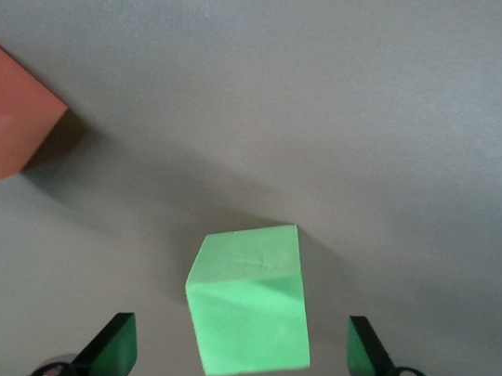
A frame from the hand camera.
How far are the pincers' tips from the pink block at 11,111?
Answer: 6.0 inches
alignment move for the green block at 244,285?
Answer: 0.0 inches to the right / 0.8 inches up
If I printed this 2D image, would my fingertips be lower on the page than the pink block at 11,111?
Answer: yes
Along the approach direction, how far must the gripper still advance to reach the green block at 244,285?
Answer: 0.3 inches
